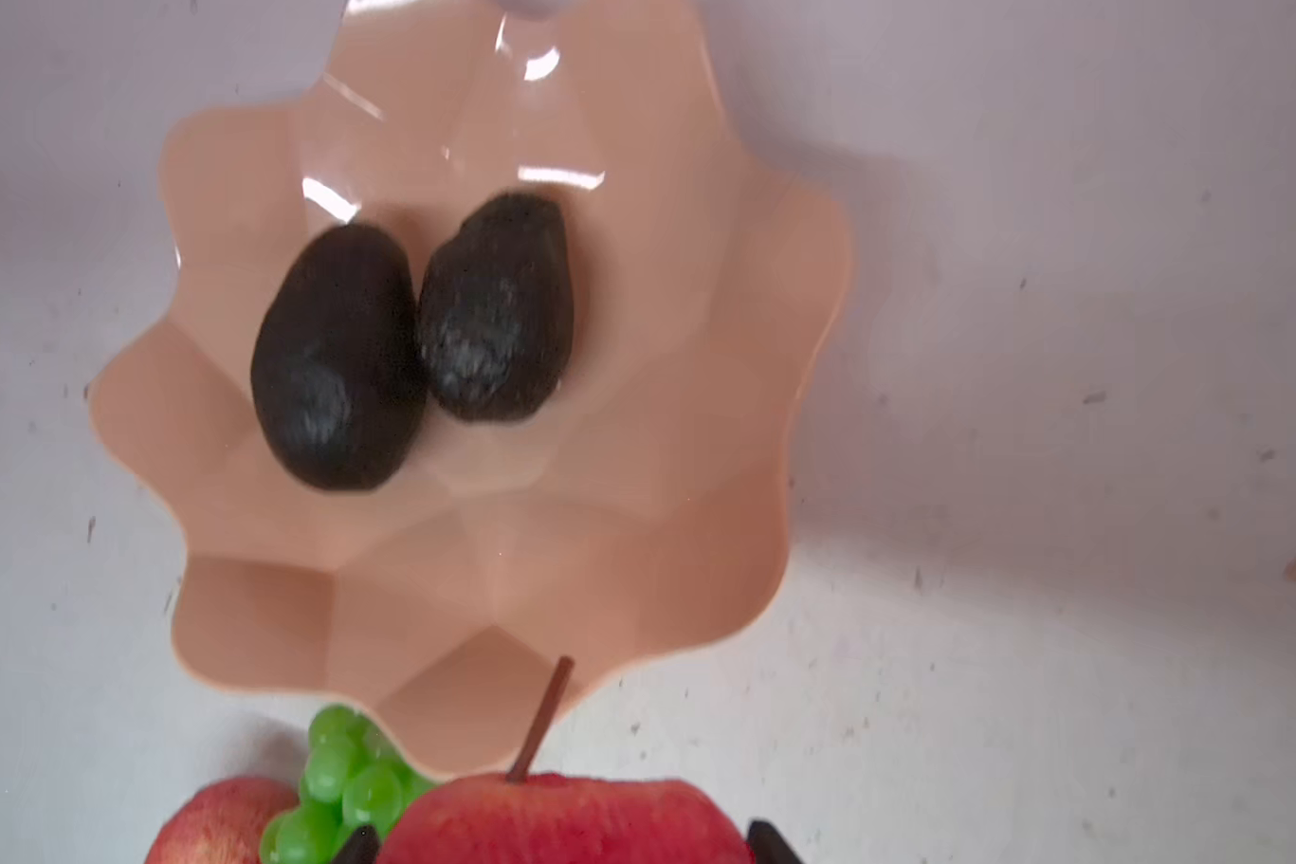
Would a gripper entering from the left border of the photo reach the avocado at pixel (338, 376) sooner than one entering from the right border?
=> Yes
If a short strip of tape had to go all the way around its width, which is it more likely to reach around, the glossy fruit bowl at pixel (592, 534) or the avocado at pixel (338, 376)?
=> The avocado
